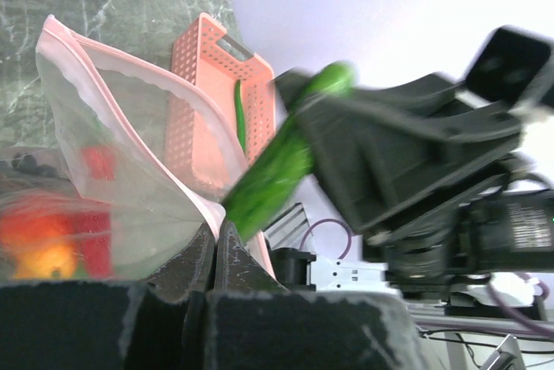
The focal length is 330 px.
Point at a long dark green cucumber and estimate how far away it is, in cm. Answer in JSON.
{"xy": [279, 166], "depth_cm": 15.9}
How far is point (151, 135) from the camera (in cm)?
51.4
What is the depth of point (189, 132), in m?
0.495
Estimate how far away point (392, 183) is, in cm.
16.4
